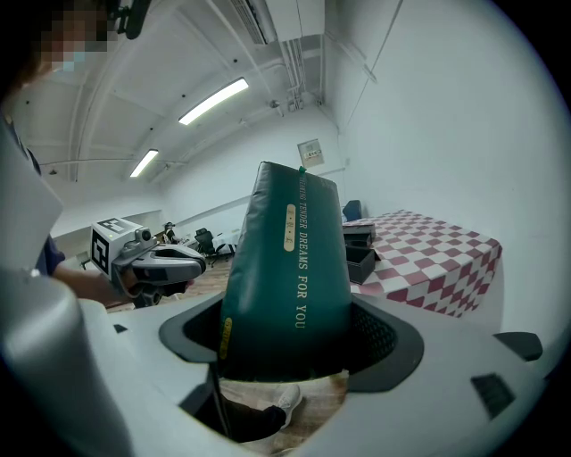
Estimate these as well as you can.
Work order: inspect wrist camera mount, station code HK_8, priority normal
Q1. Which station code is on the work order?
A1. The station code is HK_8.

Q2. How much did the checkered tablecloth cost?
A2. The photo doesn't show what the tablecloth cost, so I can't tell.

Q3. How far is the spot near <361, 262> to the spot at <335, 178>?
A3. 270cm

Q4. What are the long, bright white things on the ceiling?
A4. They're ceiling light fixtures, switched on.

Q5. is the camera less than 700cm away from the spot at <229, 254>
True or false?
A5. true

Q6. how about the spot at <238, 105>, is it farther than 100cm from the camera
True or false?
A6. true

Q7. Less than 21cm from the camera: is that where the spot near <361, 262> is? True or false?
A7. false

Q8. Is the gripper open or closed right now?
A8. Closed on an object

